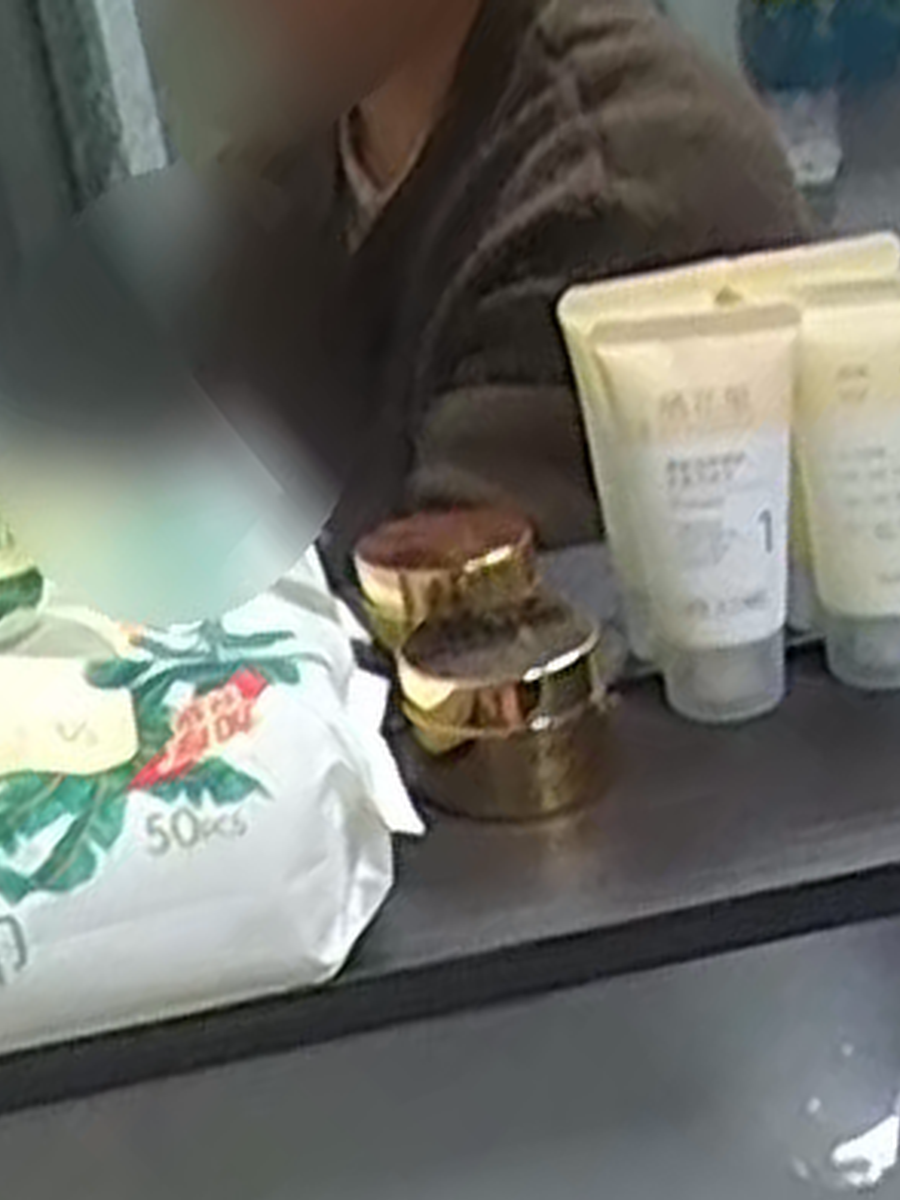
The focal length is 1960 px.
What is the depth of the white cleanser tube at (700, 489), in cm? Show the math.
Endpoints: (692, 311), (692, 722)
Actual span ≈ 10.7 cm
Apparent span = 722 − 311 = 411 px
Distance = focal length × actual span / apparent span = 1960 × 10.7 / 411 = 51.0 cm
